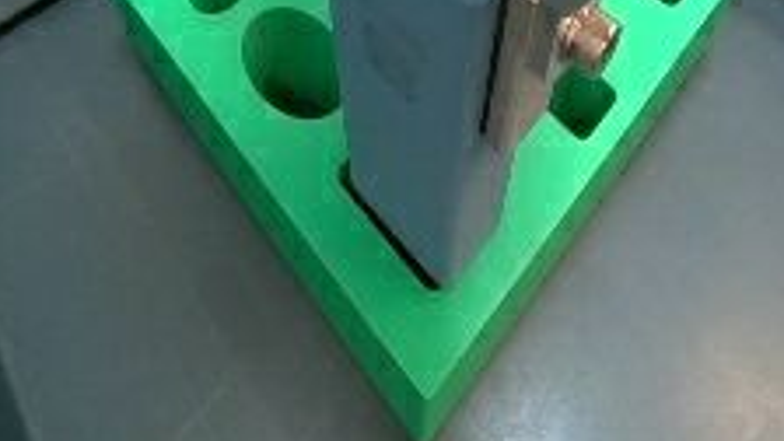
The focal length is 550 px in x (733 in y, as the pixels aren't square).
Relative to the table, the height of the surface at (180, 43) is 1.9 inches.
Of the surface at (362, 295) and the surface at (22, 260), the surface at (22, 260) is lower.
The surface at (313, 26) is 1.8 inches above the table.
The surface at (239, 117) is 1.9 inches above the table.
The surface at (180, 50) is 1.9 inches above the table.
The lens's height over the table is 8.7 inches.
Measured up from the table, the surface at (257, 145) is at 1.9 inches.
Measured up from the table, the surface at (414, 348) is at 1.9 inches.
